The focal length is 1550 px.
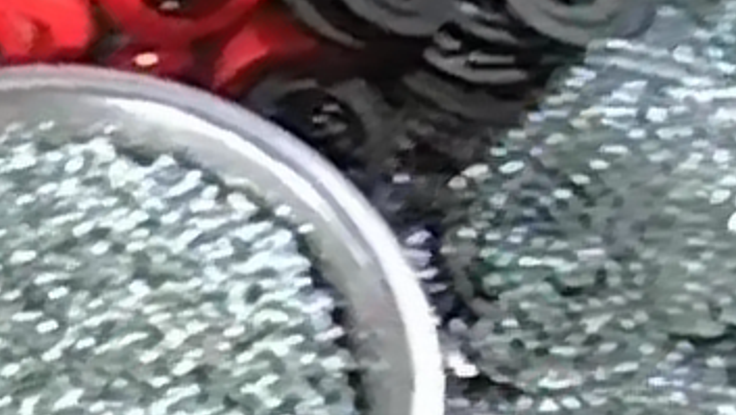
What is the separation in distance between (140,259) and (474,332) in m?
0.11

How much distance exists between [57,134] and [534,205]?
150 millimetres

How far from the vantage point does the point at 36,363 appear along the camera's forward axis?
1.334ft

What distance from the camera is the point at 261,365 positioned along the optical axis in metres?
0.41

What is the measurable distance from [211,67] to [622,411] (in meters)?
0.16

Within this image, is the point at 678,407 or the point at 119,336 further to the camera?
the point at 678,407

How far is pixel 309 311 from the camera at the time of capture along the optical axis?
1.358 ft

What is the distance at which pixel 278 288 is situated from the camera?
0.42 metres

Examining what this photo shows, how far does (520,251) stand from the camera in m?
0.48

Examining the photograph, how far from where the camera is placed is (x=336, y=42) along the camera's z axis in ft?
1.53

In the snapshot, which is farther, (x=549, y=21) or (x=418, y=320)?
(x=549, y=21)

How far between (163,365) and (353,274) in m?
0.06

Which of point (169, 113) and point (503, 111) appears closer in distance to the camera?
point (169, 113)

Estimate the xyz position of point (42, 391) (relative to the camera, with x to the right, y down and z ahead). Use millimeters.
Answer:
(-86, 49, 403)

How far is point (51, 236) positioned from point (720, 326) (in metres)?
0.20

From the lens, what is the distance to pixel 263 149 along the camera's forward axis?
1.382 feet

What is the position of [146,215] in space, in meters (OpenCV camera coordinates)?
(-0.061, 0.002, 0.426)

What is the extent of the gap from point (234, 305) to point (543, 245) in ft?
0.37

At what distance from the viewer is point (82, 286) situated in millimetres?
416

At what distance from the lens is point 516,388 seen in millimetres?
468

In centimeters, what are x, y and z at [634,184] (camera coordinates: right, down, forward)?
(8.0, -0.7, 48.7)
